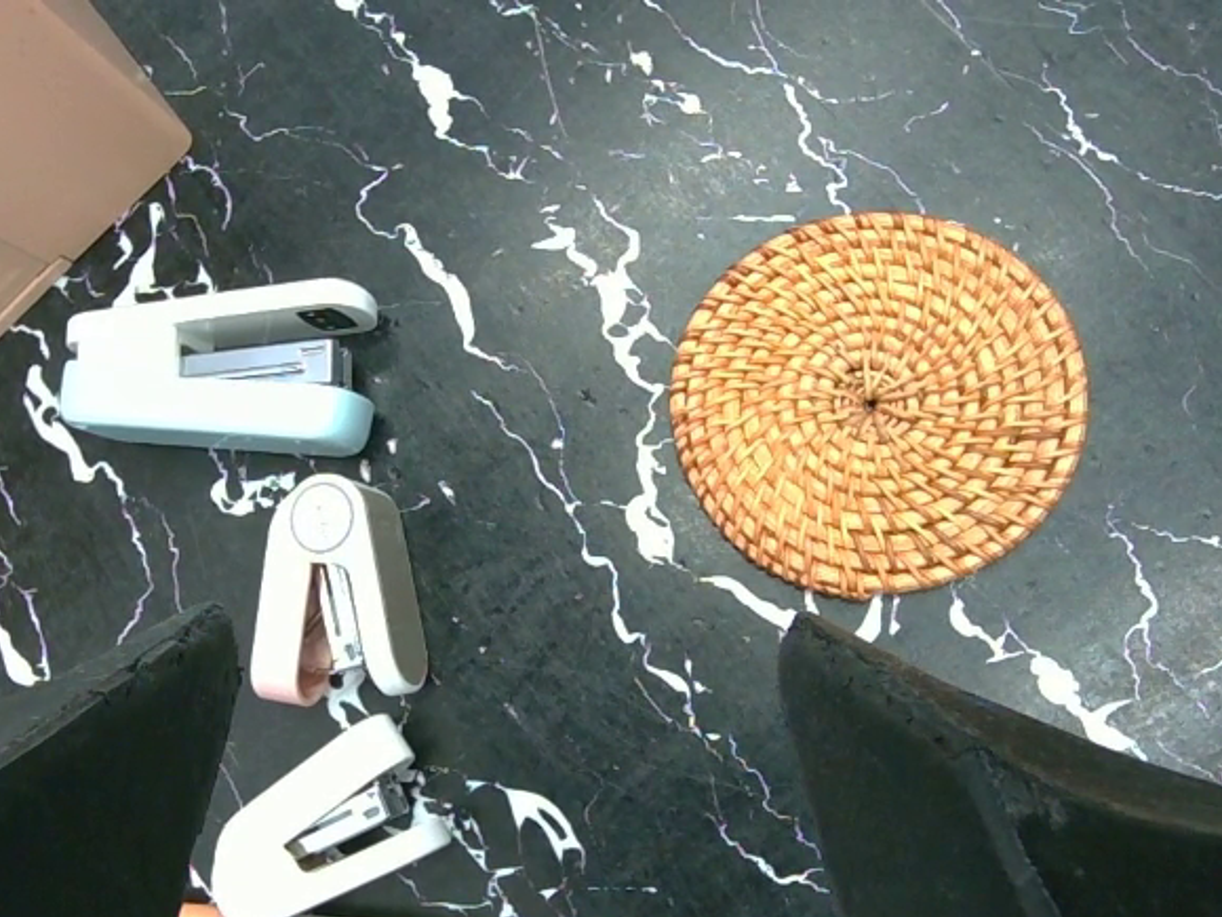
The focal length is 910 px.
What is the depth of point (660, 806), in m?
0.251
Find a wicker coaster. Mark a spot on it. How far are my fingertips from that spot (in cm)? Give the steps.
Where the fingertips would meet: at (504, 623), depth ≈ 14.9 cm
Wicker coaster: at (879, 380), depth ≈ 24.6 cm
Forward = object depth - fingertip depth = 24.6 - 14.9 = 9.7 cm
Right of the fingertips ≈ 10.0 cm
Down from the fingertips ≈ -5.4 cm
Straight-line distance = √(forward² + right² + down²) = √(9.7² + 10.0² + (-5.4)²) = 14.9 cm
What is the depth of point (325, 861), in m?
0.263
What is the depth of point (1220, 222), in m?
0.233
